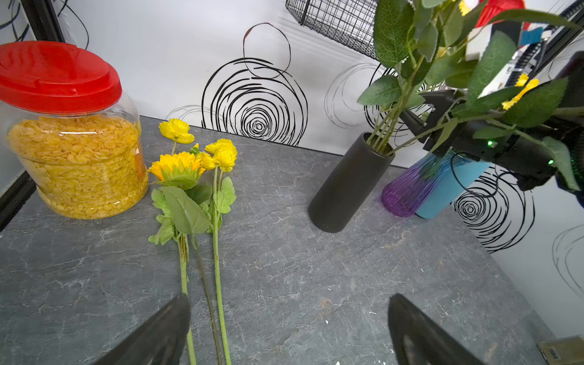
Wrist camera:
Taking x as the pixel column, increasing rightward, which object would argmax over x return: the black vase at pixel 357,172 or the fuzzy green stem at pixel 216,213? the black vase
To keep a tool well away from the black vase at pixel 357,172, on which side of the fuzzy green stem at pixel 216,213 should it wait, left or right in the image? left
